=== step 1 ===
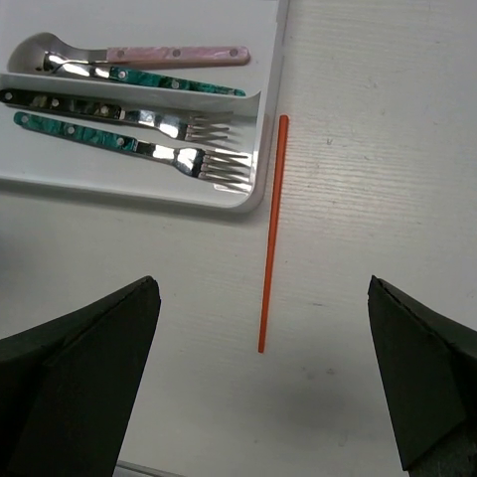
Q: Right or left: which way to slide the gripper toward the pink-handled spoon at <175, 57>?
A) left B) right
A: A
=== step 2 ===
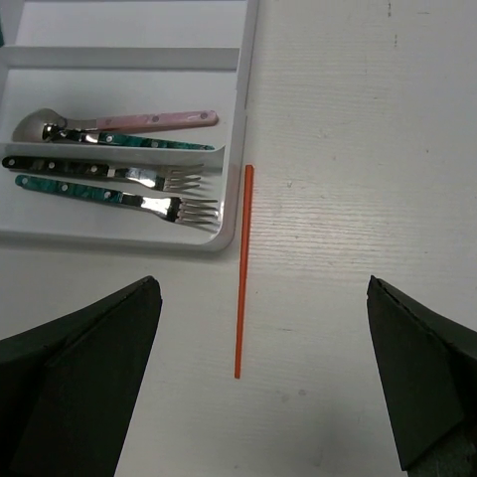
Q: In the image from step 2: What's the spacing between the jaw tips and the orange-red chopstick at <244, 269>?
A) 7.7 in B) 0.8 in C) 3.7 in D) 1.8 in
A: A
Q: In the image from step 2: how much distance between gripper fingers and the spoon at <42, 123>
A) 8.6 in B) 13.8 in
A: B
